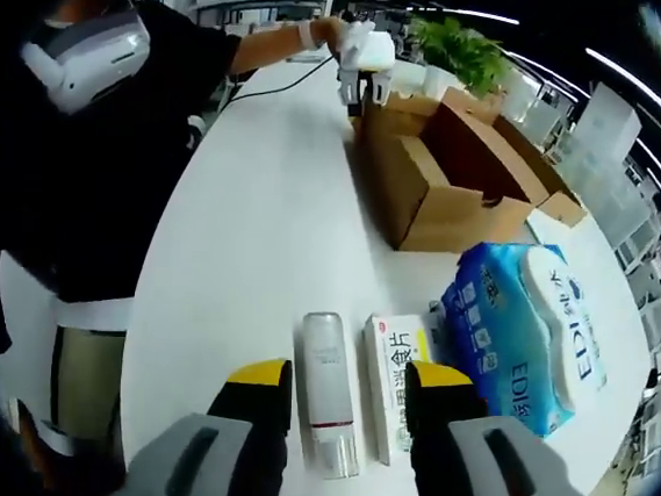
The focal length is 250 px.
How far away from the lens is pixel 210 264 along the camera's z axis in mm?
222

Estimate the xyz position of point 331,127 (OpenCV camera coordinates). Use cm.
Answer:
(0.1, -22.8, 42.3)

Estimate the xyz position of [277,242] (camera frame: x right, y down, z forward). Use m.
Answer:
(-0.055, -0.006, 0.247)

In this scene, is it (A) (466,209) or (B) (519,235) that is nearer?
(A) (466,209)

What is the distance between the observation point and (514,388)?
9.4 centimetres

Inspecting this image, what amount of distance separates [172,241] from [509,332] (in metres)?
0.313

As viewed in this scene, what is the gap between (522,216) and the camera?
0.725ft

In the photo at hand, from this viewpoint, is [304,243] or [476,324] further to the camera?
[304,243]

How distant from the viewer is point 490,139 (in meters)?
0.331

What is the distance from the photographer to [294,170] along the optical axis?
325mm

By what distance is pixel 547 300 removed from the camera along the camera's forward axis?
0.096 meters

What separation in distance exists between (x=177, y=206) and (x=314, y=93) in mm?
479

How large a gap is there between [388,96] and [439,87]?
1.574 ft

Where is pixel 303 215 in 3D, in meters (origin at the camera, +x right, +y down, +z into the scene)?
(-0.030, -0.037, 0.274)

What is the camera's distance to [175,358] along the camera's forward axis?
0.161 m

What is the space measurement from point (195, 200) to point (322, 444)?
291 mm

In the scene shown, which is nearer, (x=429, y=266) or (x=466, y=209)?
(x=466, y=209)

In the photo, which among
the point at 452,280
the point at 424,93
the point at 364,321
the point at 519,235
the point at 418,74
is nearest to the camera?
the point at 364,321

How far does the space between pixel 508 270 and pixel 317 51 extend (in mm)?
1521

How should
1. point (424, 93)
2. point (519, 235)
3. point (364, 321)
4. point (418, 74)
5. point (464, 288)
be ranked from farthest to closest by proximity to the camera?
point (418, 74), point (424, 93), point (519, 235), point (364, 321), point (464, 288)

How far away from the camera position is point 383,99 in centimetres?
34.4

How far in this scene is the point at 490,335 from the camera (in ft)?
0.420

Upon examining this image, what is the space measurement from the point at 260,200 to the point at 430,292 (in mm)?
217
